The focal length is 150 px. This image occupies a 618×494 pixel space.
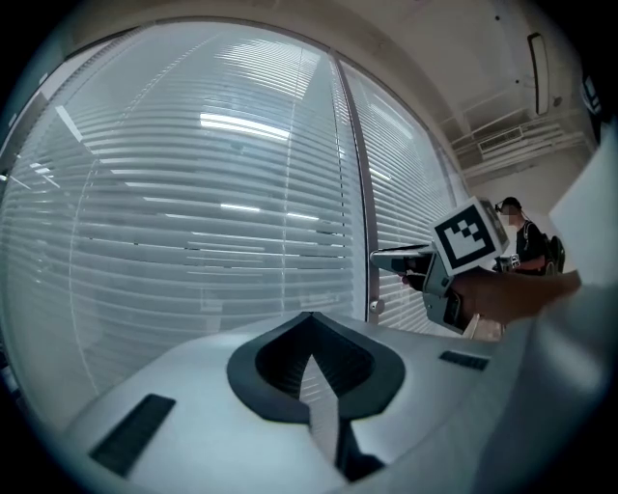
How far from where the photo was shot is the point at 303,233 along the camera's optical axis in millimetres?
238

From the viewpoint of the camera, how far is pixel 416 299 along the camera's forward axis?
37.6cm

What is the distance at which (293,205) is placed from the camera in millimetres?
235

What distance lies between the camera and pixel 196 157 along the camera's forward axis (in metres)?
0.17

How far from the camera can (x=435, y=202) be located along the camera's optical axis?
541mm

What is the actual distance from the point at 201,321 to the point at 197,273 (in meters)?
0.07

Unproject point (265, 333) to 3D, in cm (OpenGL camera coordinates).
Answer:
(-2.5, -4.9, -7.2)

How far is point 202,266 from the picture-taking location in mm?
166

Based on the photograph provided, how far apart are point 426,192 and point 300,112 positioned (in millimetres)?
565

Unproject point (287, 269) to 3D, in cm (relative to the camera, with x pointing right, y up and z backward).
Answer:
(-3.4, -3.7, -21.8)

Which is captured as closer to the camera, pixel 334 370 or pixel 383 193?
pixel 334 370

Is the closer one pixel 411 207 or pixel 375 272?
pixel 375 272

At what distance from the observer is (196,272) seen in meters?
0.16

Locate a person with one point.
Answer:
(526, 241)

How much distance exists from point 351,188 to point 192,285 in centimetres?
33.0

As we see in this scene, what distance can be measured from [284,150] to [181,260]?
24.4 centimetres

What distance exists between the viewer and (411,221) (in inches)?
15.58

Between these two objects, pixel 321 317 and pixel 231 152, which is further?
pixel 231 152
